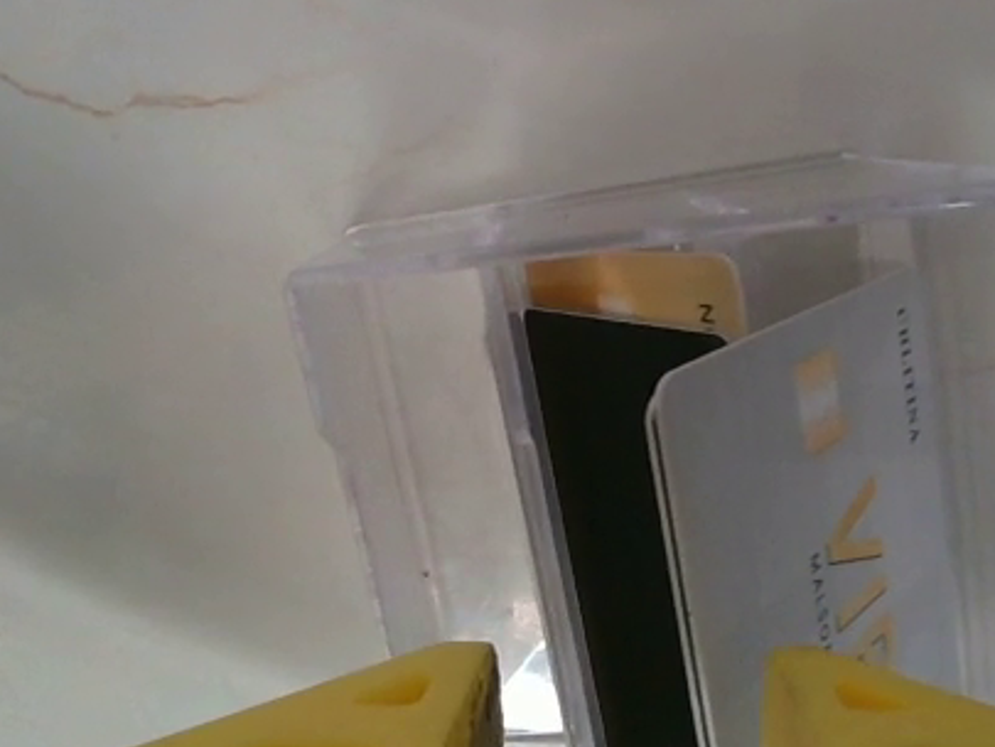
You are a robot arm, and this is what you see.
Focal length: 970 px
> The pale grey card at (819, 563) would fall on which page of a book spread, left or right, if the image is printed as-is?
right
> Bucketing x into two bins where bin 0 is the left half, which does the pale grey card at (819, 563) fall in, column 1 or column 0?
column 1
